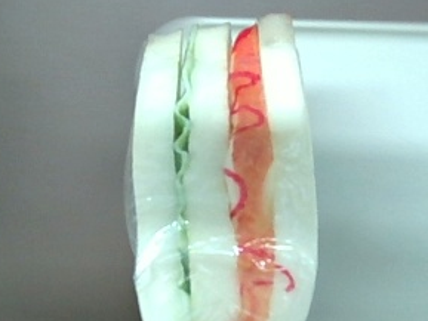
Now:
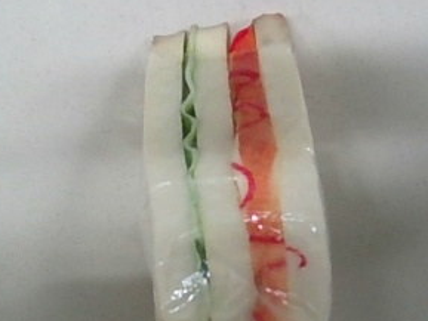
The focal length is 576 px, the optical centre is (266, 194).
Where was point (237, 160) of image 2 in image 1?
moved
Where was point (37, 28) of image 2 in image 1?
[386, 80]
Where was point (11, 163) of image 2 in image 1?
[346, 156]
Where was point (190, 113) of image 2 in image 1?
moved
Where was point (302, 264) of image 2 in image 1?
moved
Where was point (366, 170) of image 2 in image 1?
out of view
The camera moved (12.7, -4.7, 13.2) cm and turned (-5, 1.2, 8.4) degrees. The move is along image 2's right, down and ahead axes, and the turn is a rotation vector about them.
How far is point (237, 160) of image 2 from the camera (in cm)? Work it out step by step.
Same point in image 1: it moved, so can't triangulate
Depth ≈ 14.9 cm
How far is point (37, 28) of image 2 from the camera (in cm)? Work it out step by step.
Same point in image 1: (386, 80)
Lens distortion: small
Without the rotation = (386, 80) rotated by (5, -1.2, -8.4) degrees = (354, 12)
Disparity in x = 354 - 37 = 317 px
Pixels from centre = 354 - 266 = 88 px
Depth = (focal length × move right - pixels from centre × move ahead) / disparity = (576 × 12.7 - 88 × 13.2) / 317 = (7315.2 - 1161.6) / 317 = 6153.6 / 317 = 19.4 cm
